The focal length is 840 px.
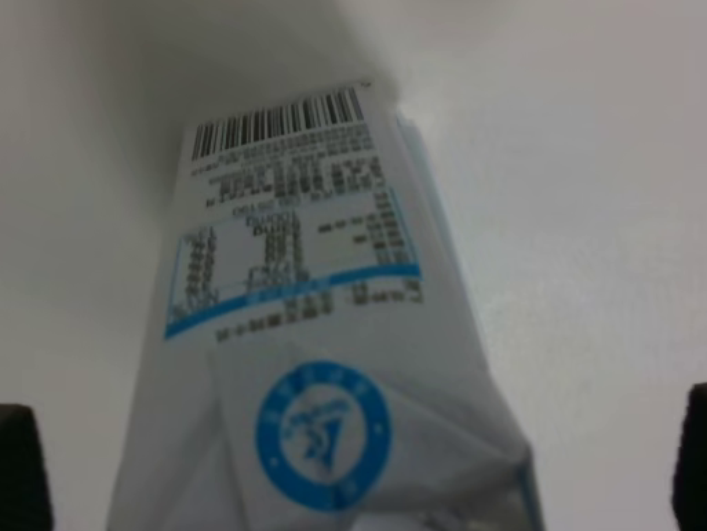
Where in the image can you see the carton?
(312, 385)

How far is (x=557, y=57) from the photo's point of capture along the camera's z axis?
0.547ft

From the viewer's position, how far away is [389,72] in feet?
0.537

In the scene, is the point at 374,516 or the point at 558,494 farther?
the point at 558,494

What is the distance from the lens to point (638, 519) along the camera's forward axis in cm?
23.7

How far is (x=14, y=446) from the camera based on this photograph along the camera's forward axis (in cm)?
10.8

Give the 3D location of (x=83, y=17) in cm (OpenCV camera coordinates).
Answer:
(-4.9, -4.5, 15.1)

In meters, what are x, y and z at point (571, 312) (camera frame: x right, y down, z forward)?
(0.051, 0.011, 0.199)

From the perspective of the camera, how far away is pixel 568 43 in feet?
0.544

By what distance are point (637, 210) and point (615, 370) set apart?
4.4 cm

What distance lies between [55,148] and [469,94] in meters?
0.082

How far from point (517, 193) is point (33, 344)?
0.361 ft

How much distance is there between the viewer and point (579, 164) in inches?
7.06

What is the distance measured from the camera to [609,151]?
179 mm

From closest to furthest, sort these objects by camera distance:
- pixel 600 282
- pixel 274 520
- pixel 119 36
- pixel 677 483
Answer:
pixel 274 520
pixel 677 483
pixel 119 36
pixel 600 282

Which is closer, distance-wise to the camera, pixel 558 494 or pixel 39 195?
pixel 39 195

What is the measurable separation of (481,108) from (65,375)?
0.108 metres

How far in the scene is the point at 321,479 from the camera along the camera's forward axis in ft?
0.268
